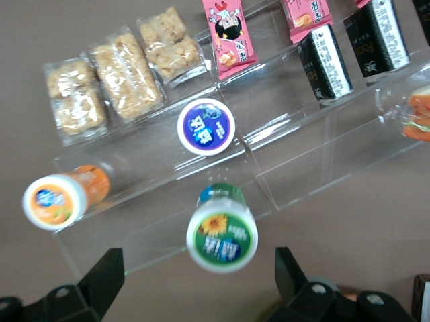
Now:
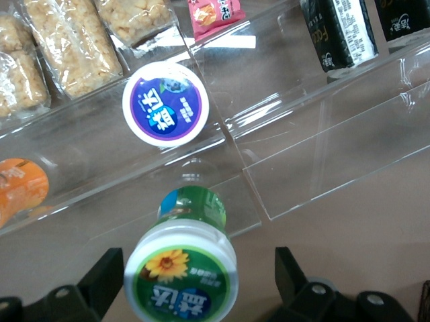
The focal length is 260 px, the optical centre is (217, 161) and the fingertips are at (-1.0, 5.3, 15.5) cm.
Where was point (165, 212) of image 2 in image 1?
[205, 199]
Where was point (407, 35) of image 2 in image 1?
[376, 74]
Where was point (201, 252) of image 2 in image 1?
[235, 215]
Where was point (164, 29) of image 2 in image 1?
[195, 68]
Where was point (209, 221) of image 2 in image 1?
[238, 200]
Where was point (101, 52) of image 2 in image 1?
[149, 86]
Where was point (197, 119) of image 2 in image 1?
[227, 136]
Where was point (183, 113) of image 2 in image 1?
[218, 132]
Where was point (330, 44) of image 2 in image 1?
[319, 82]
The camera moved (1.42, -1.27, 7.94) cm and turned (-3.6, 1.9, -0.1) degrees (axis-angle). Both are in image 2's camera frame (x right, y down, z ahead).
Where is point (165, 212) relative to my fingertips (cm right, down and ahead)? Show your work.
Match in image 1: (205, 199)
Lens distortion: small
Corrected for the turn = (205, 199) rotated by (3.6, -1.9, 0.1) degrees = (196, 182)
Disparity in x = 196 - 165 = 31 px
Pixels from centre = 196 - 217 = -21 px
Depth = (focal length × move right - pixels from centre × move ahead) / disparity = (260 × 1.42 - (-21) × 7.94) / 31 = (369.2 - (-166.74)) / 31 = 535.94 / 31 = 17.3 cm
Right of the camera = (x - centre x) × depth / focal length = (165 - 217) × 17.3 / 260 = -3.5 cm
Down from the camera = (y - centre y) × depth / focal length = (212 - 161) × 17.3 / 260 = 3.4 cm
Offset = (right, down, depth) - fingertips = (-3.5, 3.4, 17.3) - (-1.0, 5.3, 15.5) = (-2.5, -1.9, 1.8) cm
Between the fingers? no
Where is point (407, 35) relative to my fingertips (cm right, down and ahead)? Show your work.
Match in image 1: (376, 74)
Lens distortion: small
Corrected for the turn = (376, 74) rotated by (3.6, -1.9, 0.1) degrees = (368, 58)
Disparity in x = 368 - 407 = -39 px
Pixels from centre = 368 - 217 = 151 px
Depth = (focal length × move right - pixels from centre × move ahead) / disparity = (260 × 1.42 - 151 × 7.94) / (-39) = (369.2 - 1198.94) / (-39) = -829.74 / (-39) = 21.3 cm
Right of the camera ≈ 15.7 cm
Down from the camera ≈ -10.5 cm
Offset = (right, down, depth) - fingertips = (15.7, -10.5, 21.3) - (-1.0, 5.3, 15.5) = (16.7, -15.8, 5.8) cm
Between the fingers? no
